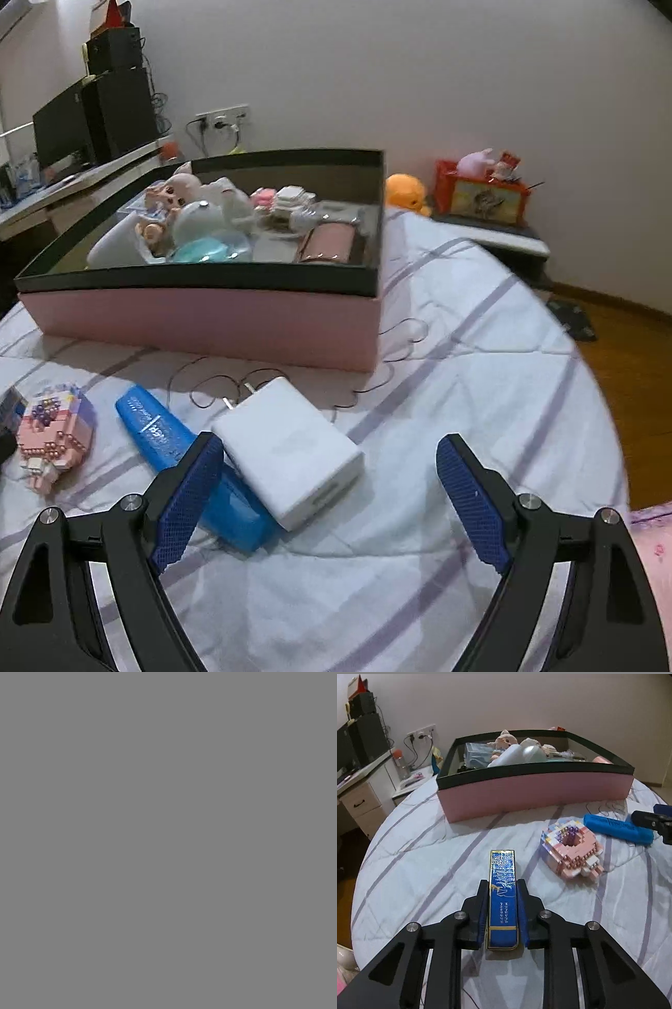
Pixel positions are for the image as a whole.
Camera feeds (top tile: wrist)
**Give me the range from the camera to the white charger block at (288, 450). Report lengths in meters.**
0.106 meters, roughly.

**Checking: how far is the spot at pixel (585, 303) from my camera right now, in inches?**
Roughly 50.9 inches from the viewpoint.

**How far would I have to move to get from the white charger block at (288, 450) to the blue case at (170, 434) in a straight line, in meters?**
They're about 0.056 meters apart.

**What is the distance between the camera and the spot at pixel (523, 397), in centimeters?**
13.7 centimeters, roughly.

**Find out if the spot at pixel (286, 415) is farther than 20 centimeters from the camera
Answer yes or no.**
no

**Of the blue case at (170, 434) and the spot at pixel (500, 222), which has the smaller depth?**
It's the blue case at (170, 434).

